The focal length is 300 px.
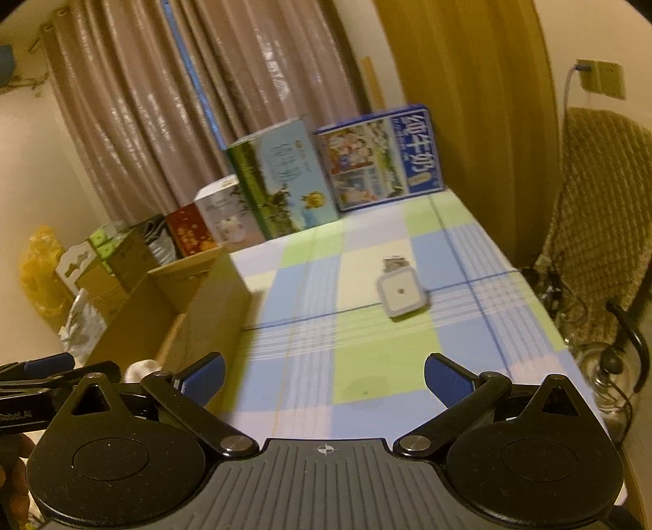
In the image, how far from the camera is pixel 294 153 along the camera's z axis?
26.15 inches

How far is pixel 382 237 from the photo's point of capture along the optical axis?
2.104 ft

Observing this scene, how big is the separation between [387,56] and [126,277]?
54.26 inches

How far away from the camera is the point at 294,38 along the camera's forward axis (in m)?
1.20

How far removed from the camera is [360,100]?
1.39 meters

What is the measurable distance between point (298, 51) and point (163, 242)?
51.45 inches

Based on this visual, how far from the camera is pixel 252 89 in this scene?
52.87 inches

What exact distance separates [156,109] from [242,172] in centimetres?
124.7

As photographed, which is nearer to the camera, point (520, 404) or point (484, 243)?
point (520, 404)

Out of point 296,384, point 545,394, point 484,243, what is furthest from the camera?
point 484,243

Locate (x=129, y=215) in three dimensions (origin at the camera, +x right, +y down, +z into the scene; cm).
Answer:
(-137.0, -47.1, 179.5)

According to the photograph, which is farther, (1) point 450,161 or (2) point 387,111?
(1) point 450,161

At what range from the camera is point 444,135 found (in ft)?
2.39

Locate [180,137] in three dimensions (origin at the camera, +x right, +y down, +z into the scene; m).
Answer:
(-0.835, -0.837, 1.481)

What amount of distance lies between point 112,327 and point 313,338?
0.37 metres

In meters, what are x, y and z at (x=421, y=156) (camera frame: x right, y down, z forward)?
(0.237, -0.307, 0.676)

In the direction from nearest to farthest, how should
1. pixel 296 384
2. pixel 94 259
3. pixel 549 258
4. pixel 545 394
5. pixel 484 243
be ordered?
pixel 545 394
pixel 296 384
pixel 484 243
pixel 549 258
pixel 94 259

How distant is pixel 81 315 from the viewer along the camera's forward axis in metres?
1.01

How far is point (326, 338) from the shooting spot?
0.47 meters

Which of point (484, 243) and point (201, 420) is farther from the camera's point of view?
point (484, 243)

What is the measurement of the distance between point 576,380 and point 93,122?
7.924ft

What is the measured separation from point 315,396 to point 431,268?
293 millimetres

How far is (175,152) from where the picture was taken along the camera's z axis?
151.6 centimetres
